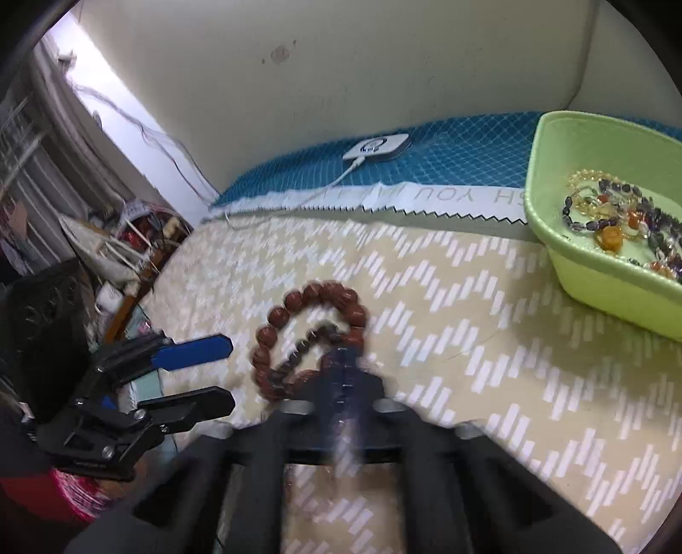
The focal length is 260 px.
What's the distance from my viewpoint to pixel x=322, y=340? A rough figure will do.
17 cm.
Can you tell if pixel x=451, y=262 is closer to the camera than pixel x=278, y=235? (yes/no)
Yes.
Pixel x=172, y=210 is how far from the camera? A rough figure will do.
71 cm.
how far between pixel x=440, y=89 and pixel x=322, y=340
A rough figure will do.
31 cm.
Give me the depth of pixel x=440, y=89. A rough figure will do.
23 cm.
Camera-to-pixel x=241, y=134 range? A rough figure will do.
48 cm.
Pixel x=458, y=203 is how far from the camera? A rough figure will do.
18 cm.
